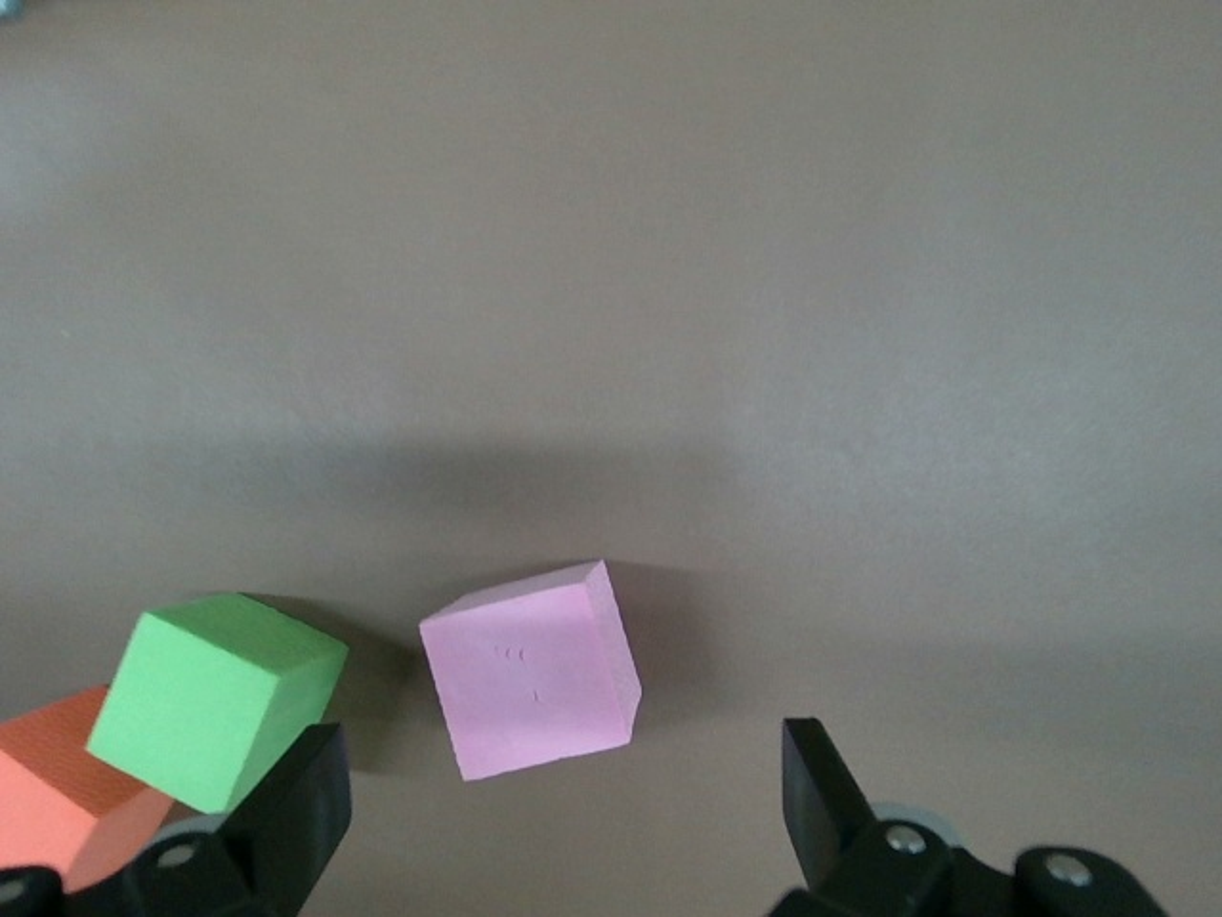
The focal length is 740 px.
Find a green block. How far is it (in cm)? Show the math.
Pixel: (222, 679)
Opposite edges: (167, 793), (262, 604)
Size in pixels = √((262 - 167)² + (793 - 604)²) = 212 px
Physical size ≈ 8.1 cm
Depth = focal length · physical size / size in pixels = 740 · 8.1 / 212 = 28.3 cm
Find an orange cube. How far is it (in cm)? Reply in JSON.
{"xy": [79, 816], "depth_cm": 28.0}
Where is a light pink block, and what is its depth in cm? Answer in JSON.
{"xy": [531, 667], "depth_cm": 25.9}
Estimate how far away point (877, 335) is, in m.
0.30
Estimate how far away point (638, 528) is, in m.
0.32
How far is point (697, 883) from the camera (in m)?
0.31
